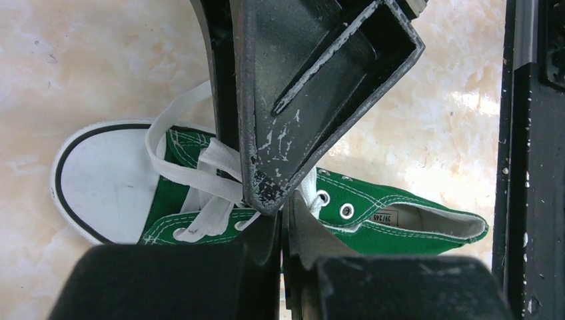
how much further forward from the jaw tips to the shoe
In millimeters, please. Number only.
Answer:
11
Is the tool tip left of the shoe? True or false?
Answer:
false
